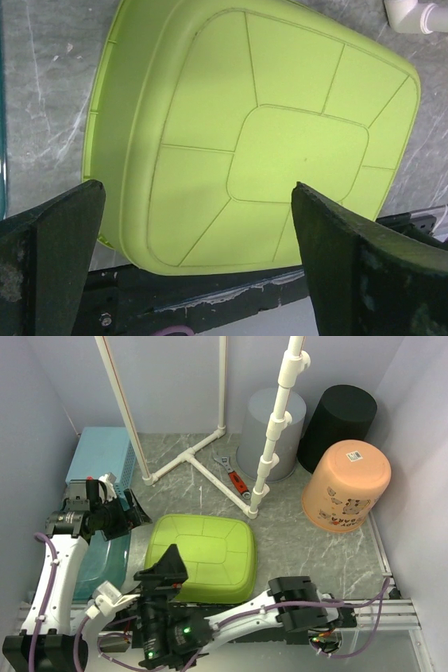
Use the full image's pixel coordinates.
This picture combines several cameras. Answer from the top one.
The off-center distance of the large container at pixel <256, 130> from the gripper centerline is 4 cm right.
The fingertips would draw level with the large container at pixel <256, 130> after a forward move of 11 cm.
